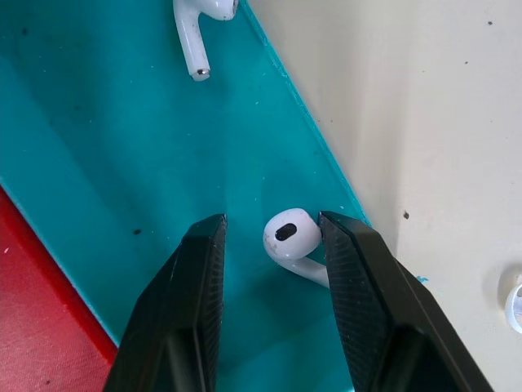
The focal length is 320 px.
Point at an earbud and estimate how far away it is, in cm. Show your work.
Pixel: (292, 234)
Endpoints: (268, 254), (316, 247)
Span in the image = √((316 − 268)² + (254 − 247)²) = 49 px
Physical span ≈ 1.5 cm
Depth = focal length × physical span / span in the image = 320 × 1.5 / 49 = 9.8 cm
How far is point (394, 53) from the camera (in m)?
0.113
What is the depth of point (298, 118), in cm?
11.2
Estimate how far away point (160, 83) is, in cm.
10.2
